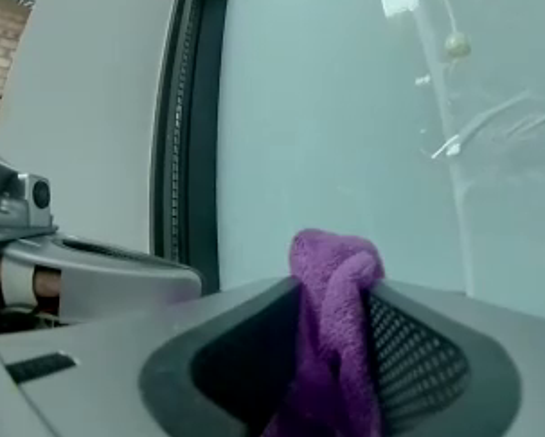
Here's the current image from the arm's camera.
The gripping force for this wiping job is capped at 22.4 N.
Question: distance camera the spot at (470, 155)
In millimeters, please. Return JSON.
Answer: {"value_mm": 199}

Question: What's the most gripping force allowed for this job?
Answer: 22.4 N

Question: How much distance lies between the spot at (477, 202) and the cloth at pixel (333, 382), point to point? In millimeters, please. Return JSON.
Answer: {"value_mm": 196}

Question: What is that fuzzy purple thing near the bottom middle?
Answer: It is a piece of soft, fluffy cloth.

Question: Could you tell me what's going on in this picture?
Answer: A gripper is holding a bunched-up cloth in front of a smooth, pale, shiny panel with a dark strip along its left side, while part of another device shows at the left.

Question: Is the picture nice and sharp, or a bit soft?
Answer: It is a bit soft, with little fine detail.

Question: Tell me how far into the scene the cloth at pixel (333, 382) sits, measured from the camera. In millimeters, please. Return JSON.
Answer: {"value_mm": 108}

